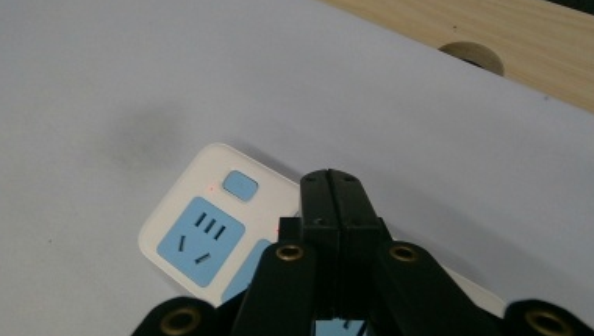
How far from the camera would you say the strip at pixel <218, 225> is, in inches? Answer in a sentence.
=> The distance from the camera to the strip at pixel <218, 225> is 6.5 inches.
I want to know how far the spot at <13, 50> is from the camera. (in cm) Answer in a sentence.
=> From the lens, the spot at <13, 50> is about 28.4 centimetres away.
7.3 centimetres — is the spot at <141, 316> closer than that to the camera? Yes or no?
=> no
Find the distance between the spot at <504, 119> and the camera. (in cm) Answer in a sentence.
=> The z-distance from the camera to the spot at <504, 119> is 19.8 centimetres.
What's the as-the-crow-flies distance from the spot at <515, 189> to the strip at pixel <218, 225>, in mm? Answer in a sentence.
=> The segment joining the spot at <515, 189> and the strip at pixel <218, 225> has a length of 156 millimetres.
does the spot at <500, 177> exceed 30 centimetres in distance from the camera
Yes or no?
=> no
